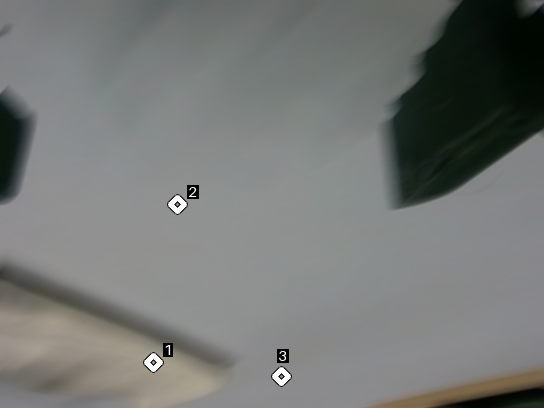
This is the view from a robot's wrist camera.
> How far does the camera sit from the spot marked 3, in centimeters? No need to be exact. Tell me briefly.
Roughly 34 cm from the viewpoint.
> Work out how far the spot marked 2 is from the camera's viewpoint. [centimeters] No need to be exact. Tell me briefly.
Somewhere near 18 cm.
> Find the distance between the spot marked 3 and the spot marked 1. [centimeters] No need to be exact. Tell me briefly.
I get 12 cm.
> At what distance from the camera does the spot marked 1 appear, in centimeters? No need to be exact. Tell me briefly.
The depth is 29 cm.
